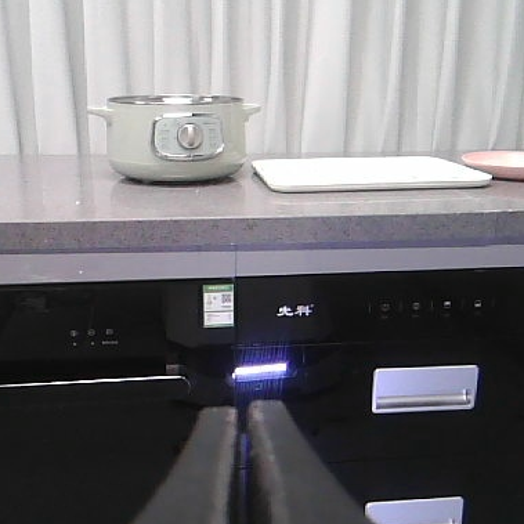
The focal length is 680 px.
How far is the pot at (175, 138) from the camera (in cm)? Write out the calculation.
Physical size ≈ 23.3 cm
Edge pixels: (107, 140), (244, 136)
Size in the image = √((244 - 107)² + (140 - 136)²) = 137 px
Distance from the camera = focal length · physical size / size in the image = 680 · 23.3 / 137 = 115.6 cm
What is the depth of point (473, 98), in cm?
158.2
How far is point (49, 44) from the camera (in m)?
1.442
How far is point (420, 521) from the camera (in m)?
1.143
